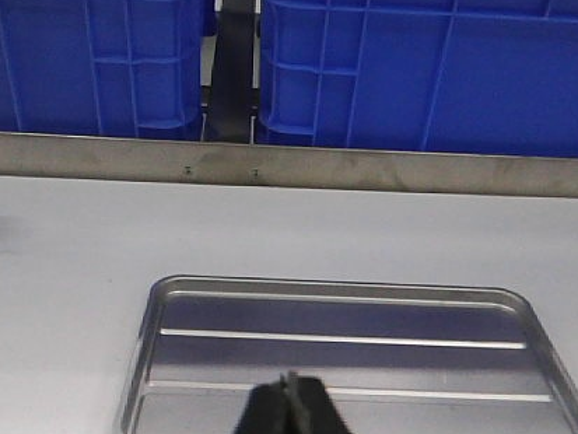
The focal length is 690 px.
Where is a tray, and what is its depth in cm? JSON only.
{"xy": [356, 370], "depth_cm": 38.0}
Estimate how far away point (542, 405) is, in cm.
36.5
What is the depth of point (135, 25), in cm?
51.0
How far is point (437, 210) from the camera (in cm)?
55.7
